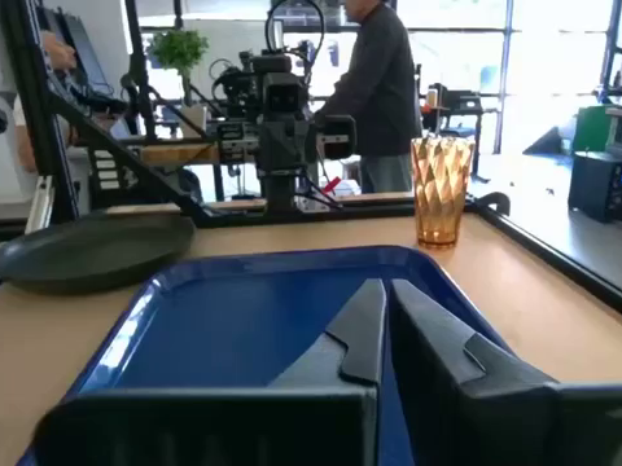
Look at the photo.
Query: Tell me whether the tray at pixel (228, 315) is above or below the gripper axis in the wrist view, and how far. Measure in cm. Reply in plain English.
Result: Move 20.3 centimetres down.
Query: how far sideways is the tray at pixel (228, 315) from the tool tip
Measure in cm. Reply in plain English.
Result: About 15.8 centimetres left.
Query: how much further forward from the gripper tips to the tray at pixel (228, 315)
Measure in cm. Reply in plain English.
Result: About 31.8 centimetres.
